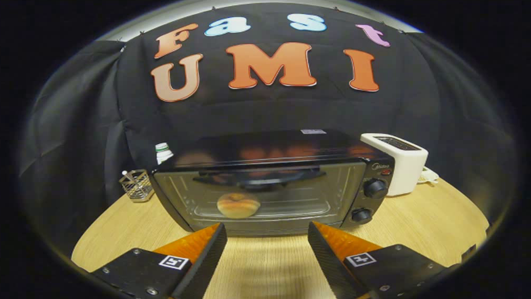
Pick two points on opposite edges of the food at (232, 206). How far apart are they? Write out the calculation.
Physical span ≈ 6.9 cm
Edge pixels: (217, 206), (260, 206)
Apparent span = 260 - 217 = 43 px
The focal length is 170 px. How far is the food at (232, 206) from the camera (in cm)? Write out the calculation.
Distance = focal length * physical span / apparent span = 170 * 6.9 / 43 = 27.3 cm
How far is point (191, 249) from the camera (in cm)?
10.0
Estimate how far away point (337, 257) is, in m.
0.087
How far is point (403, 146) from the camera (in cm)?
40.6
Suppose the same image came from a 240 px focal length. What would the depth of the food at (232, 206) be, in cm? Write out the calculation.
Distance = focal length * physical span / apparent span = 240 * 6.9 / 43 = 38.5 cm
